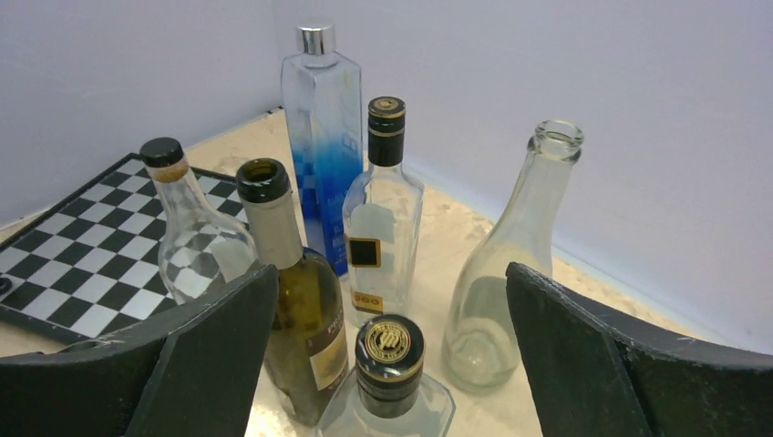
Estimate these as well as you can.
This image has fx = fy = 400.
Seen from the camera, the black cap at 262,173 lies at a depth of 22 cm.
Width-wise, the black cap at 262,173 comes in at 3 cm.
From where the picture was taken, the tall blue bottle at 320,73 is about 34 cm away.
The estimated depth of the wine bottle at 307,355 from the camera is 29 cm.
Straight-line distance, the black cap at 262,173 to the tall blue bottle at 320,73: 16 cm.
